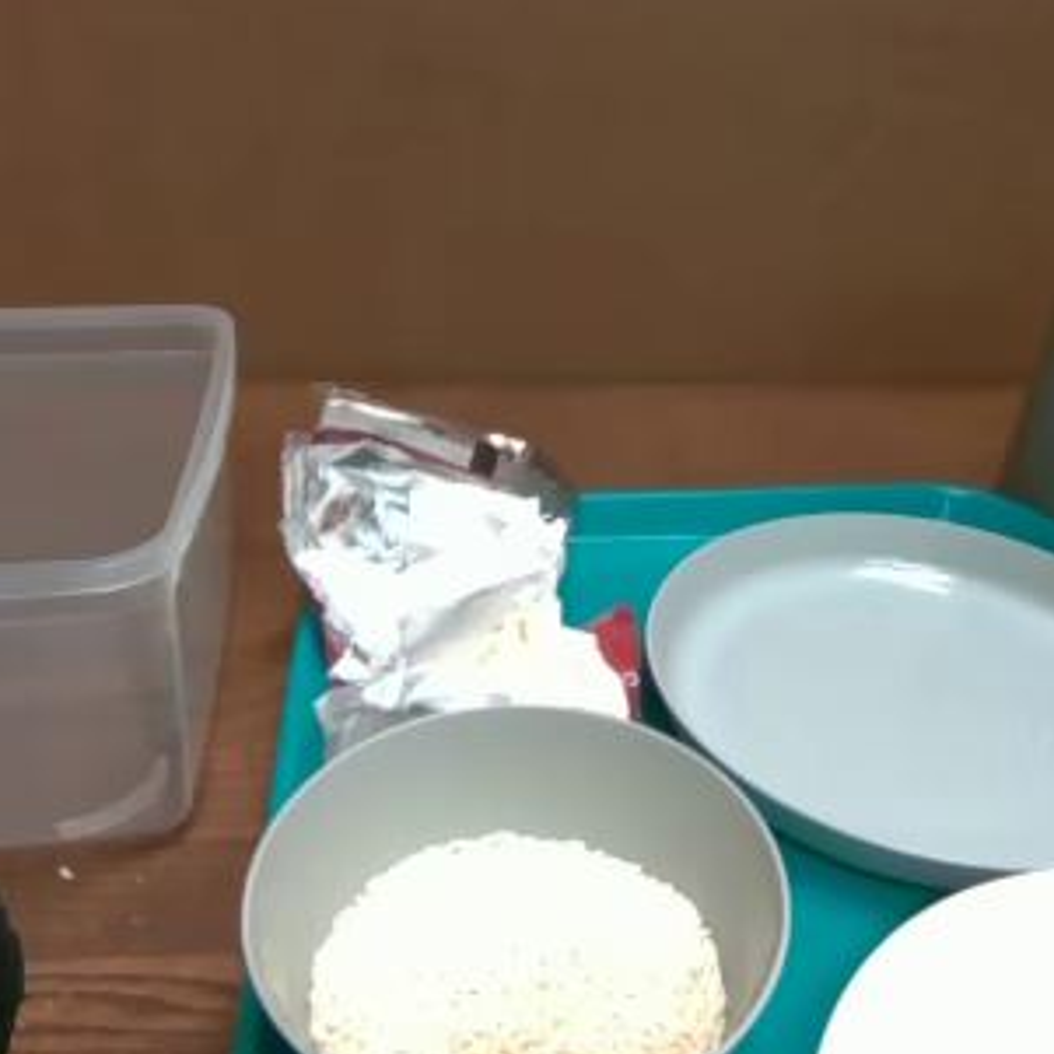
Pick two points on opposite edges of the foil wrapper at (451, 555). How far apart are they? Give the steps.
Real size ≈ 8.9 cm
Endpoints: (301, 574), (565, 542)
Apparent size = √((565 - 301)² + (574 - 542)²) = 266 px
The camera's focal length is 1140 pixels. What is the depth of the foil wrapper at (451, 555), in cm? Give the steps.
Depth = focal length × real size / apparent size = 1140 × 8.9 / 266 = 38.1 cm
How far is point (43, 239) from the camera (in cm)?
58.4
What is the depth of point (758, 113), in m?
0.562
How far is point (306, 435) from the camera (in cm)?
38.4
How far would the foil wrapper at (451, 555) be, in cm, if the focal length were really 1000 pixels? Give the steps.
Depth = focal length × real size / apparent size = 1000 × 8.9 / 266 = 33.5 cm
